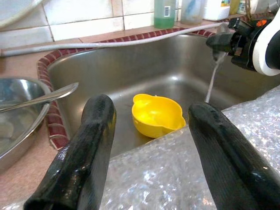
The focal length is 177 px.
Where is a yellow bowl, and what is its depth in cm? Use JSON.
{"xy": [156, 114], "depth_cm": 40.7}
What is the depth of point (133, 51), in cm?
44.7
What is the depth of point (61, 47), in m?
0.376
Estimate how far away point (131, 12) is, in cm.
49.5
